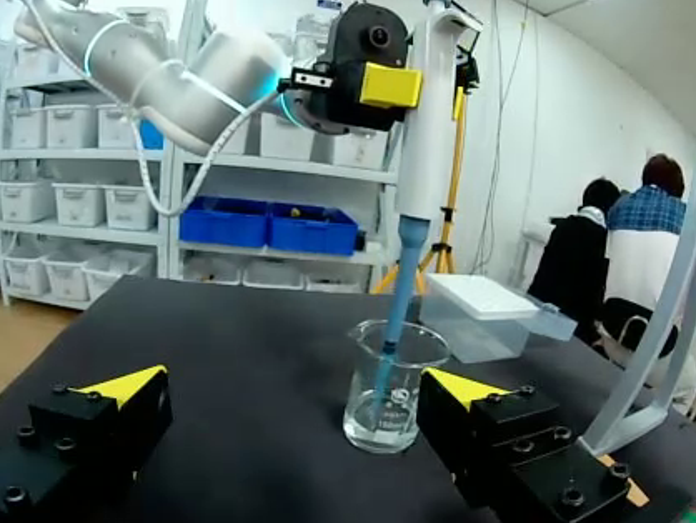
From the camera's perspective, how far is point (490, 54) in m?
2.133

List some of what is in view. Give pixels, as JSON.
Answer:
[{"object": "beaker", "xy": [390, 387]}]

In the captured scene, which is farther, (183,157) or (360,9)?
(183,157)

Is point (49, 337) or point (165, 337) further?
point (49, 337)

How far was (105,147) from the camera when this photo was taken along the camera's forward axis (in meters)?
1.408

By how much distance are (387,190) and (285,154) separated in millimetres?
775

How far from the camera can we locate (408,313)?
49.4cm

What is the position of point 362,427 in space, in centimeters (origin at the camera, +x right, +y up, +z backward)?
(1.3, -11.4, -22.5)

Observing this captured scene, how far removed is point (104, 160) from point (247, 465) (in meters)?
2.290

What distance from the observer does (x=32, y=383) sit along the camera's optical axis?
0.188m

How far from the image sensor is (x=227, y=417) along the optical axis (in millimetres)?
235

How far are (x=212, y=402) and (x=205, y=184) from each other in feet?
6.620

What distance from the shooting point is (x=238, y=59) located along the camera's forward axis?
0.338m

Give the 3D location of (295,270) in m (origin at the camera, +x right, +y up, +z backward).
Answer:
(-0.295, -0.051, -1.968)

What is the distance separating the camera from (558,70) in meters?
2.300

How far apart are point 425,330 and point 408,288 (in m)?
0.058

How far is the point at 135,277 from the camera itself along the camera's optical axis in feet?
1.503

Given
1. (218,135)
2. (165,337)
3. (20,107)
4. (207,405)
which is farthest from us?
(20,107)
